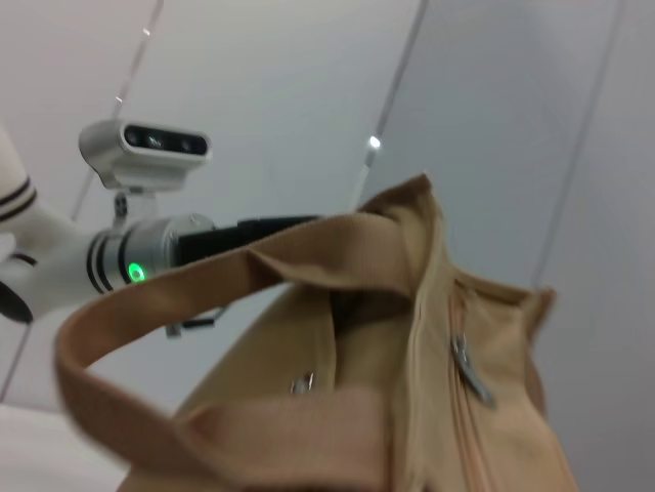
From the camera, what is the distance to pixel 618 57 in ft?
2.521

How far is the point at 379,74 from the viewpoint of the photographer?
3.368 feet

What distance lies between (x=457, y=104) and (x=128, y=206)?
646 mm

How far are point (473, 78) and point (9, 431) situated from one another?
782mm

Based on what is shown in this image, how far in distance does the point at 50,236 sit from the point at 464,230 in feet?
1.829

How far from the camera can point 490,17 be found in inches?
37.74

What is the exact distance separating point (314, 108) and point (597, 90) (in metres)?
0.409

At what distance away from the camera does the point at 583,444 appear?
0.654 metres

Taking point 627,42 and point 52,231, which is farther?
point 627,42

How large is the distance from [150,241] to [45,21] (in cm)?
52.5

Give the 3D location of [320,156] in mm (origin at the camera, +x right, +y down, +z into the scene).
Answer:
(-22, -146, 990)

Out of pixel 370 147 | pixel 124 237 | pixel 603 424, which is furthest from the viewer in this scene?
pixel 370 147

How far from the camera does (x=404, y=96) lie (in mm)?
1030

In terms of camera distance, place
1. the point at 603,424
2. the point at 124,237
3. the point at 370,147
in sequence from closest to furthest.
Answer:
the point at 124,237 < the point at 603,424 < the point at 370,147

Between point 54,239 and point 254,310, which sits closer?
point 54,239

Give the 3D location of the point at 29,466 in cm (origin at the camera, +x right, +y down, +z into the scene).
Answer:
(-32.2, 23.1, 66.0)

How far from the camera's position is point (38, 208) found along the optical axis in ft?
1.582

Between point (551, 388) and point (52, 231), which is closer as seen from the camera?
point (52, 231)

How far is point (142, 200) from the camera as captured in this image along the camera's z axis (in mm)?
437

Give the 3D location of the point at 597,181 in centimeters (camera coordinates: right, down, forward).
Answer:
(31.0, -7.7, 73.8)

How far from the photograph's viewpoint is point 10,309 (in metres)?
0.466

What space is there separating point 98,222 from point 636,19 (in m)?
0.730

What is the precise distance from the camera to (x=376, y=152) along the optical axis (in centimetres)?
103.8
